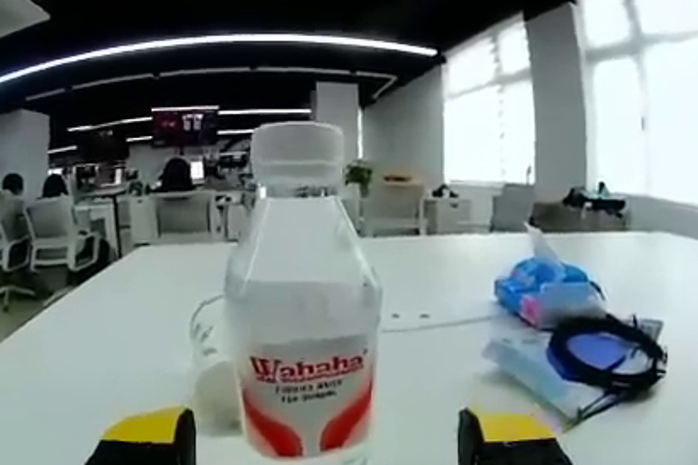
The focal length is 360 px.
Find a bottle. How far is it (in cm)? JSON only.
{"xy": [302, 290], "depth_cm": 10.8}
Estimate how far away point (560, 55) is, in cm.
248.3
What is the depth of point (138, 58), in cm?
396.3
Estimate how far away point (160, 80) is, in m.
4.753
